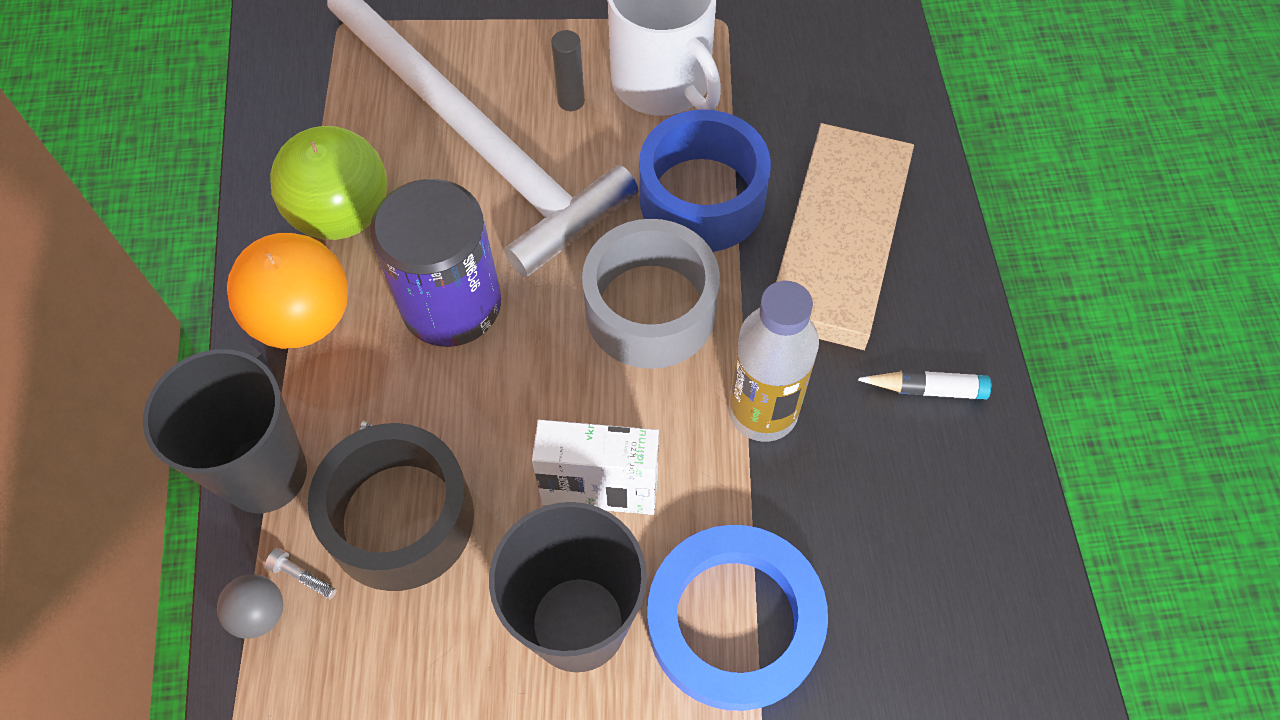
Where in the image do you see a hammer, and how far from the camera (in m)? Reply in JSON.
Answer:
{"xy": [495, 147], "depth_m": 0.878}

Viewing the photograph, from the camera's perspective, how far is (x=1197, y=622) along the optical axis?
4.449 ft

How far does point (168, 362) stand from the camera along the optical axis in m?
1.485

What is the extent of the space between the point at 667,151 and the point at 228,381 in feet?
1.185

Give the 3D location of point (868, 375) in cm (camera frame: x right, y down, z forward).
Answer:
(16.3, 1.1, 81.8)

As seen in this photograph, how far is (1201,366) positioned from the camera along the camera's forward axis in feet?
4.942

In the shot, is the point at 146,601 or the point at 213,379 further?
the point at 146,601

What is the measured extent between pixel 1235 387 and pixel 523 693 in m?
1.160

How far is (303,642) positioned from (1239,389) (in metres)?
1.257

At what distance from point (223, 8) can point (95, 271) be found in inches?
26.65

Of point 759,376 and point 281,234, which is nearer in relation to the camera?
point 759,376

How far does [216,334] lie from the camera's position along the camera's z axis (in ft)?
2.743

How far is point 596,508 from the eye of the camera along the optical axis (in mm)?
660

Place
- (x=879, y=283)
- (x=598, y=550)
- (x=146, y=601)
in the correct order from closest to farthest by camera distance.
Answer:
(x=598, y=550) → (x=879, y=283) → (x=146, y=601)

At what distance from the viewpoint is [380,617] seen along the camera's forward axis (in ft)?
2.433

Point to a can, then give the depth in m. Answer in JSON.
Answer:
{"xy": [437, 261], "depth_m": 0.733}

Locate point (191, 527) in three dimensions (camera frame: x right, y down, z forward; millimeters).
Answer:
(-553, 207, 1416)

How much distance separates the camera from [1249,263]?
62.05 inches

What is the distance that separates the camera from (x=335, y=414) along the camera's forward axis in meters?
0.806
